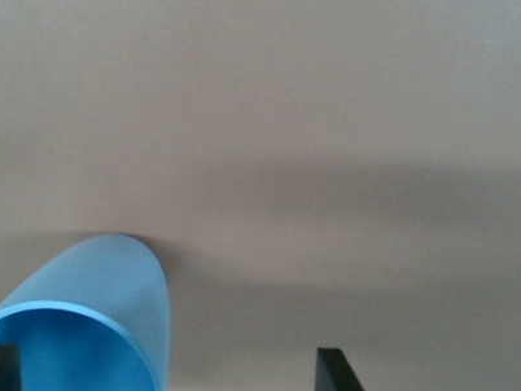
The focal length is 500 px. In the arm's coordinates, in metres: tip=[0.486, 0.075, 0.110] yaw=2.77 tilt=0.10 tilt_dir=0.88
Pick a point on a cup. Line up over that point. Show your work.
Cup: pixel (86, 346)
Spot straight below the gripper: (190, 240)
Gap right in the picture ≈ -0.053 m
Gap up in the picture ≈ -0.046 m
Picture right, in the arm's axes = (cos(yaw), sin(yaw)) = (cos(2.77), sin(2.77)) = (-0.932, 0.363)
Picture up, in the arm's axes = (-sin(yaw), cos(yaw)) = (-0.363, -0.932)
Move = gap right × picture right + gap up × picture up = -0.053 × (-0.932, 0.363) + (-0.046) × (-0.363, -0.932) = (0.066, 0.024) m
Target = tip + move = (0.486, 0.075) + (0.066, 0.024) = (0.552, 0.099) m
Distance to move = √(0.066² + 0.024²) = 0.070 m
Lined up before the move (within 0.02 m)? 0.070 ≥ 0.02, so no
